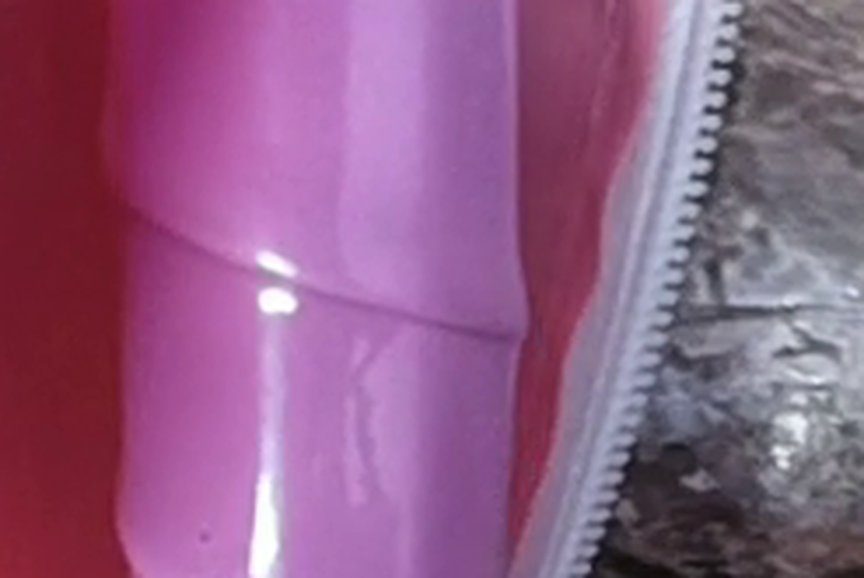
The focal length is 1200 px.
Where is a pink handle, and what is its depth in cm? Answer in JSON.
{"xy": [313, 117], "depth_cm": 6.5}
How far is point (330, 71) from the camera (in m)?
0.07
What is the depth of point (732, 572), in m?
0.09
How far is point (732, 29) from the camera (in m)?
0.08
